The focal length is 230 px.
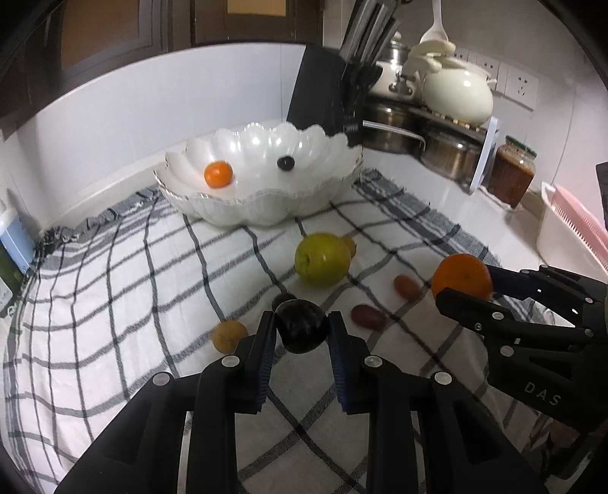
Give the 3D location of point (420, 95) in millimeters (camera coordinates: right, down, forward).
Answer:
(267, -364, 377)

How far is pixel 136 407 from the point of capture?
0.05 m

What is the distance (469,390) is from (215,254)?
0.28 m

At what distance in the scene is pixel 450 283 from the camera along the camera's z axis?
12.9cm

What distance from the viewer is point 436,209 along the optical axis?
31.5cm

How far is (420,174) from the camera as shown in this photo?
0.41 meters

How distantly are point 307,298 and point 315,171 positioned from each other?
223mm

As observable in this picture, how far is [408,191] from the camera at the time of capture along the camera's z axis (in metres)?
0.35

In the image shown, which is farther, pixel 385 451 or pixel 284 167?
pixel 284 167

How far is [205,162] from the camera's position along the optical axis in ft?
1.14

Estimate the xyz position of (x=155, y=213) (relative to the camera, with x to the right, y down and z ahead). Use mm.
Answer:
(-220, -67, 297)

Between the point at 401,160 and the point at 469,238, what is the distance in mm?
272

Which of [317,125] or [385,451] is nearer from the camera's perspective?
[385,451]

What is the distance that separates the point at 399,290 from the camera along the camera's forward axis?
203mm

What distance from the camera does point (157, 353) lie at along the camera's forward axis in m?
0.16

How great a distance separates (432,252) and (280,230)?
7.14 inches

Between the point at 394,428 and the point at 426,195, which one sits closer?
the point at 394,428

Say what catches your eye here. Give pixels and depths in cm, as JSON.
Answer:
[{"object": "tan fruit", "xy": [228, 334], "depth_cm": 15.6}, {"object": "dark plum", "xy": [302, 331], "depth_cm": 11.0}, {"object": "checked cloth", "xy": [114, 304], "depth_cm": 18.7}]
